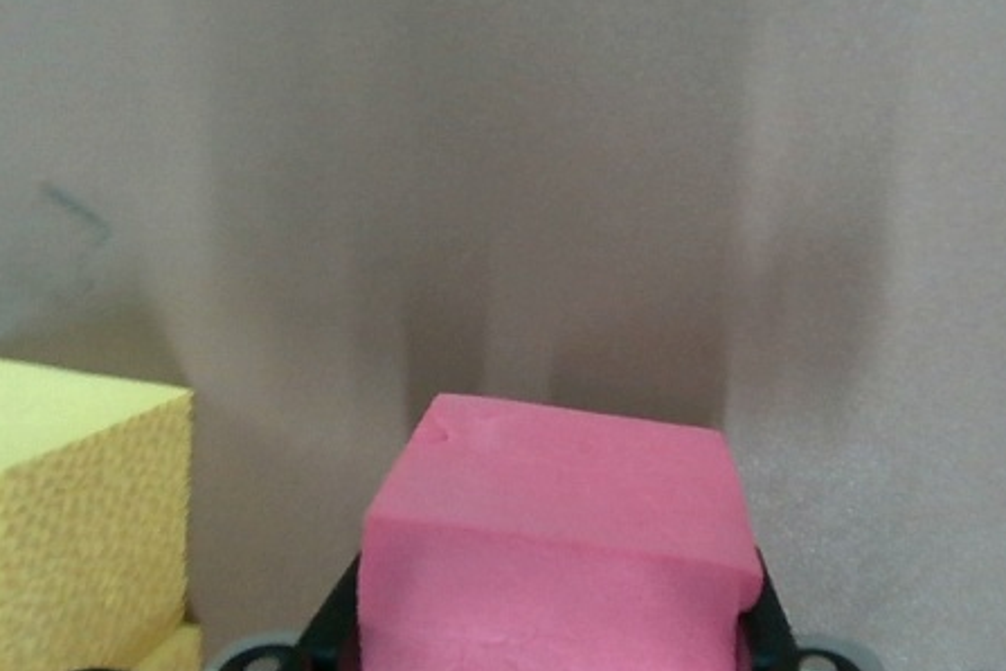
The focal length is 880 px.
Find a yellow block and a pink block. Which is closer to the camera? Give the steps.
Yellow block: pixel (34, 476), depth ≈ 16.1 cm
Pink block: pixel (559, 573), depth ≈ 12.5 cm
Comparison: 12.5 < 16.1
Answer: pink block
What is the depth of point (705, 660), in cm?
12.6
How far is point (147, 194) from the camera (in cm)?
20.1
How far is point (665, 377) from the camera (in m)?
0.191
